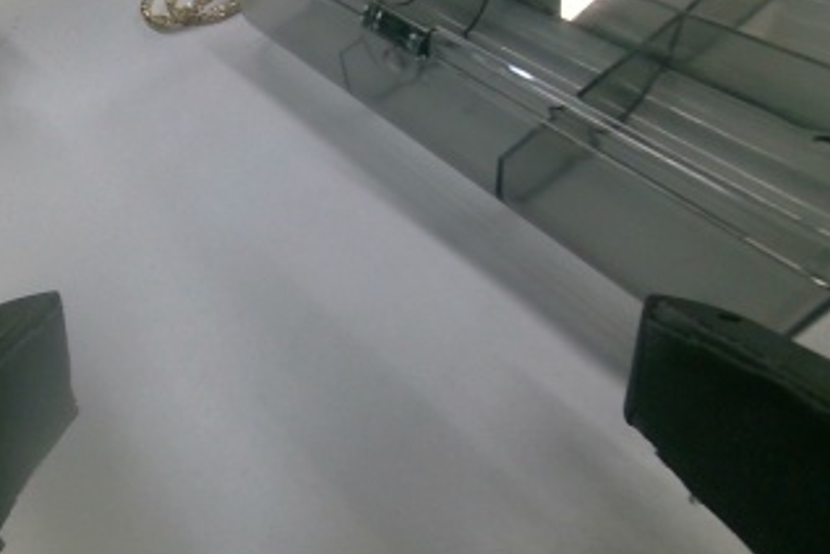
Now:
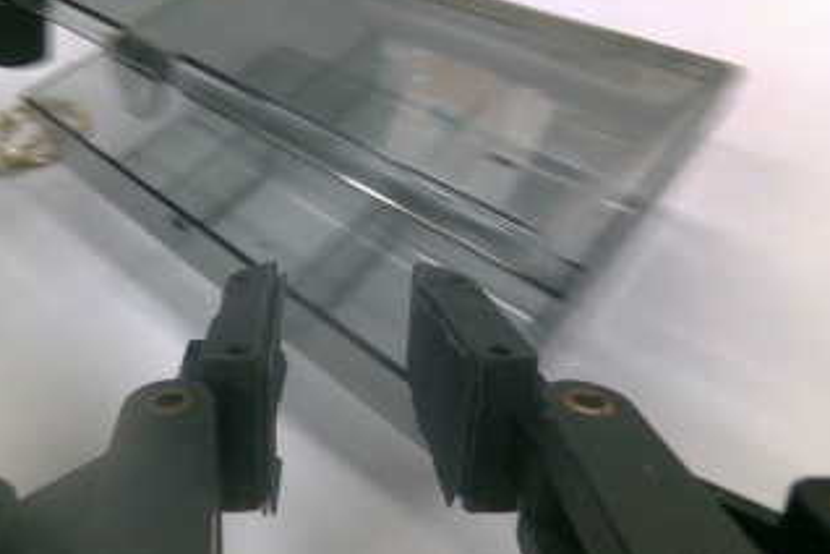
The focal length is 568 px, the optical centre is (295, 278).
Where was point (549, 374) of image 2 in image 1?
out of view
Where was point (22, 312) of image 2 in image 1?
[201, 167]
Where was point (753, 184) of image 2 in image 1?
out of view
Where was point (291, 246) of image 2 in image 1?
hidden
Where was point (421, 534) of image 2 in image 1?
hidden
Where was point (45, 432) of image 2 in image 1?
[231, 289]
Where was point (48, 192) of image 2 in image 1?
[224, 46]
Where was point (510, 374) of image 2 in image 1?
on the gripper
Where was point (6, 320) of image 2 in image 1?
[185, 174]
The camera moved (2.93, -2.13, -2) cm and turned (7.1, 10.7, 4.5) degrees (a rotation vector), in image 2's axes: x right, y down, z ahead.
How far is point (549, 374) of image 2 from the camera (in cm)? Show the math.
Same point in image 1: out of view, so can't triangulate
Estimated depth ≈ 15.7 cm
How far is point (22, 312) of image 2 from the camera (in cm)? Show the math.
Same point in image 1: (201, 167)
Lens distortion: small
Without the rotation = (201, 167) rotated by (-7.1, -10.7, -4.5) degrees = (84, 247)
Parallax in y = 247 − 312 = -65 px
Pixels from centre = 247 − 278 = -31 px
Depth = (focal length × move down − pixels from centre × move ahead) ÷ parallax = (568 × (-2.13) − (-31) × (-2)) ÷ (-65) = (-1209.84 − 62) ÷ (-65) = -1271.84 ÷ (-65) = 19.6 cm
